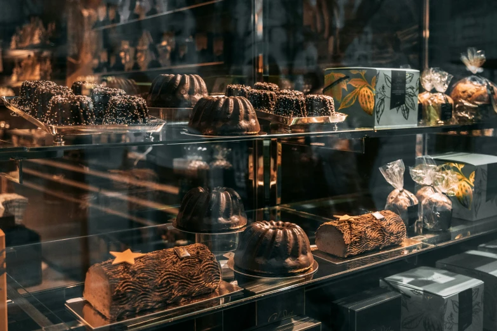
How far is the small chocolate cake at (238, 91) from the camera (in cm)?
184.9
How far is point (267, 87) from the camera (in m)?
1.953
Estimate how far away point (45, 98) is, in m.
1.396
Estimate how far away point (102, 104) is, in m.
1.427
